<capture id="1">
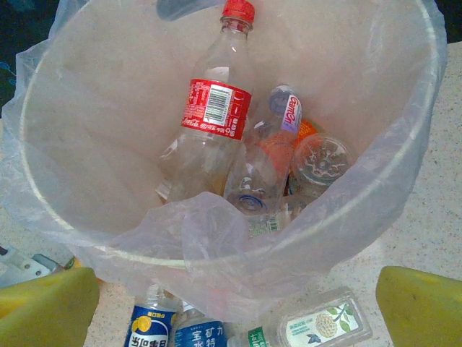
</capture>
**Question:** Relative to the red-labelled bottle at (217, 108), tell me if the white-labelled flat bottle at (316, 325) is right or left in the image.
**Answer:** right

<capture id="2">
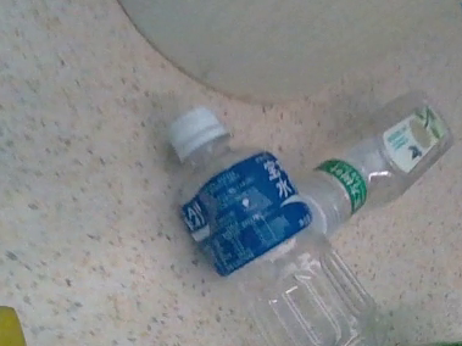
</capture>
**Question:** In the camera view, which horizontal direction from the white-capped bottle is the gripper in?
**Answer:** left

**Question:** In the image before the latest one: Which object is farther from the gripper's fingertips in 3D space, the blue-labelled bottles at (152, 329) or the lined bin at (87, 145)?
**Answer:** blue-labelled bottles

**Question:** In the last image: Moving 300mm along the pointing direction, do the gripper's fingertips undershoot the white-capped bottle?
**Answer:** No.

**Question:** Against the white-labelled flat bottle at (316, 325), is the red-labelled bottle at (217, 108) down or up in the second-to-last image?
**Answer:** up

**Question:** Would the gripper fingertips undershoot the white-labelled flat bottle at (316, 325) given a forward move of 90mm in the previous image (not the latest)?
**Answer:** Yes.

